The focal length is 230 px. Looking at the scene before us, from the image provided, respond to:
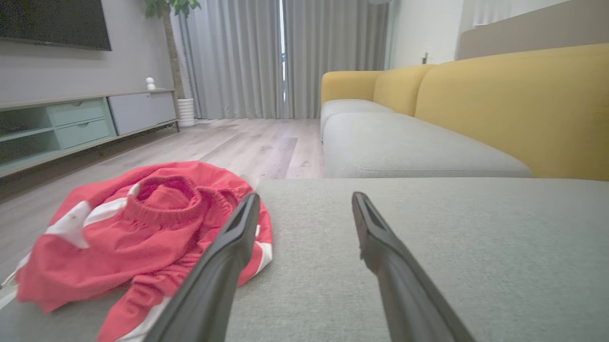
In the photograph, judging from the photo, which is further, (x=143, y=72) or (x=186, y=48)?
(x=186, y=48)

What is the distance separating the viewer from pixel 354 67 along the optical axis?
342.4 cm

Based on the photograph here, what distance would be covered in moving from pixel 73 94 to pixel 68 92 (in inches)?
1.62

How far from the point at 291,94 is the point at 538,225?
3.625m

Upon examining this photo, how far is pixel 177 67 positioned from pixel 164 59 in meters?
0.303

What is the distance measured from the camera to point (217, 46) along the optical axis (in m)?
3.374

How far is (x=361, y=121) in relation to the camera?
3.799 feet

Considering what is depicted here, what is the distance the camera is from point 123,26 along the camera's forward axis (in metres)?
2.296

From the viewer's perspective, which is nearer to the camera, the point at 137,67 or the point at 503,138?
the point at 503,138

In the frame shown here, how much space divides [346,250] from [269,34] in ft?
12.423

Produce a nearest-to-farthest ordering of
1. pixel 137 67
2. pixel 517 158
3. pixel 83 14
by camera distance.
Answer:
pixel 517 158
pixel 83 14
pixel 137 67

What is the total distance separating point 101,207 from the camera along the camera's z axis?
217mm

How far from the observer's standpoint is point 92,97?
63.68 inches

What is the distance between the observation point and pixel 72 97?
1489 millimetres

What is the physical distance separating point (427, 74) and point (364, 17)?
236.3 cm

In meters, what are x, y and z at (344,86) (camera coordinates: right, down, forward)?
(0.467, -1.111, 2.709)

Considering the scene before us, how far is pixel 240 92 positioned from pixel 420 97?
112.50 inches

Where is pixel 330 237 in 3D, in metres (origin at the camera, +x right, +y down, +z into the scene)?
(0.032, 0.069, 0.283)

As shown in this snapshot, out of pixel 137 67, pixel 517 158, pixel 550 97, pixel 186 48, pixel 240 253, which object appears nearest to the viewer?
pixel 240 253

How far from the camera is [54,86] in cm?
166.3

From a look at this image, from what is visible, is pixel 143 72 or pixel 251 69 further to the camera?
pixel 251 69

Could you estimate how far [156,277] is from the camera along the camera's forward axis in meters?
0.188

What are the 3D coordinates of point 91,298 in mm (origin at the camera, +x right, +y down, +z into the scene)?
(-207, 114, 215)
